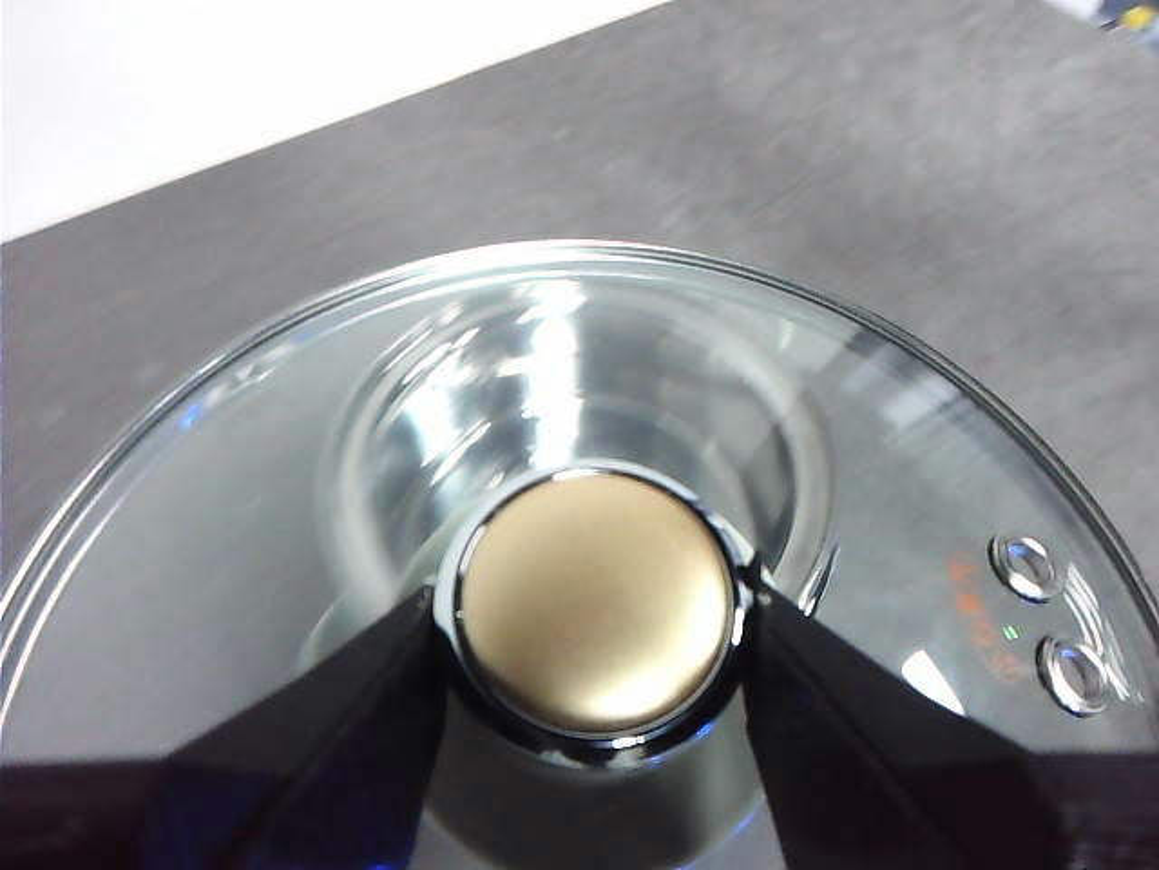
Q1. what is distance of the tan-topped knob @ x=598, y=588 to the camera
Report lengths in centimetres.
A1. 10.7 cm.

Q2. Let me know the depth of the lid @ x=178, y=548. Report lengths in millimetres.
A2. 194 mm.

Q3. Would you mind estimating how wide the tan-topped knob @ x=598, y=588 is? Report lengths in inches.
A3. 1.4 in.

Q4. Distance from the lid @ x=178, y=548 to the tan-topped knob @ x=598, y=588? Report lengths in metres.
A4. 0.131 m.

